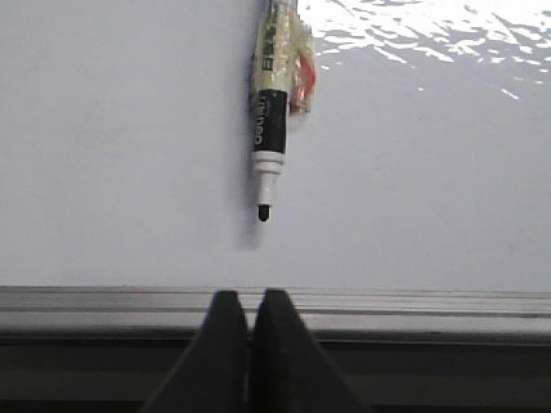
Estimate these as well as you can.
how far away is the surface at (496, 377) from the camera in this shot
(in cm) Return JSON.
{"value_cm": 30.3}
What distance is the surface at (120, 89) from the camera at (cm)? Return JSON.
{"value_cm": 29.5}
So how far away from us is the surface at (390, 160) in this picture (cm)? Return JSON.
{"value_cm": 29.6}
